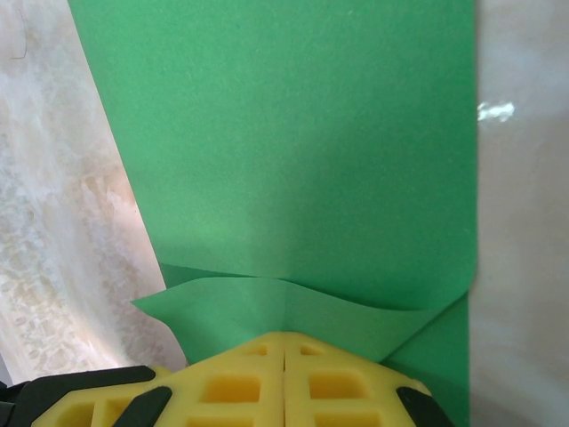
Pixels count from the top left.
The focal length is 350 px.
Estimate the distance from the camera to the sheet at (302,151). (Unit: millimetres) Use a full sentence.
From the viewpoint of this photo, the sheet at (302,151) is 70 millimeters away.
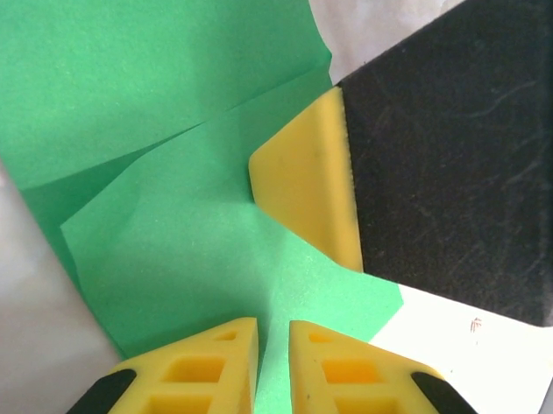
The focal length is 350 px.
Estimate the distance from the camera to the spot at (241,101). (Unit: millimetres) Use a full sentence.
From the viewpoint of this photo, the spot at (241,101) is 97 millimeters away.
